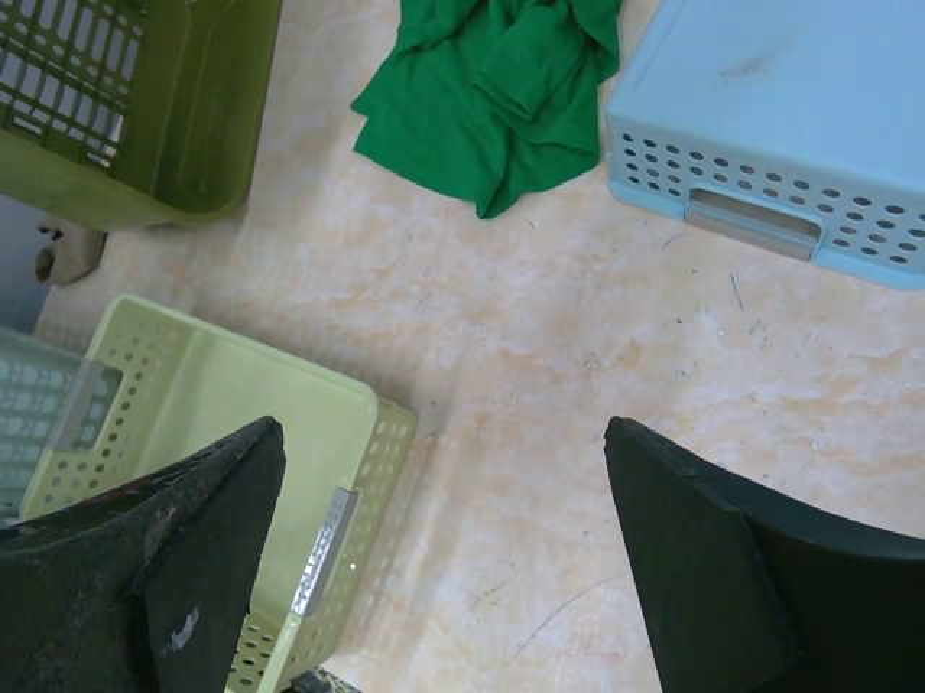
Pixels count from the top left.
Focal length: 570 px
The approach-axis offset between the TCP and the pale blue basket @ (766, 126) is 20 centimeters.
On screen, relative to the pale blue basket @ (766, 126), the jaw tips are lower.
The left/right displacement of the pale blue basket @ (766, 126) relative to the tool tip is 16 centimeters right.
